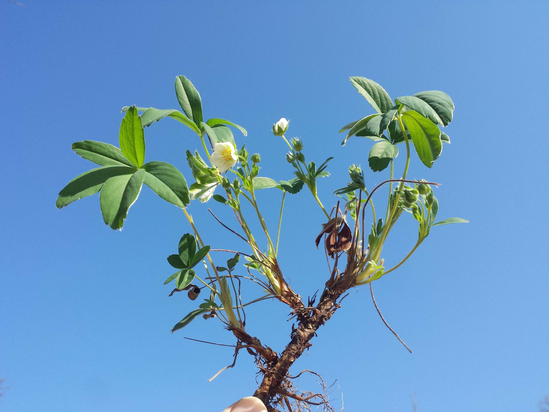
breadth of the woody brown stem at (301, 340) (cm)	1.0
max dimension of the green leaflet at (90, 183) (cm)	3.8
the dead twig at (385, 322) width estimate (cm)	0.1
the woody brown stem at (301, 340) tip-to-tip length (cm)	9.0
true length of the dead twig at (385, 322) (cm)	4.5
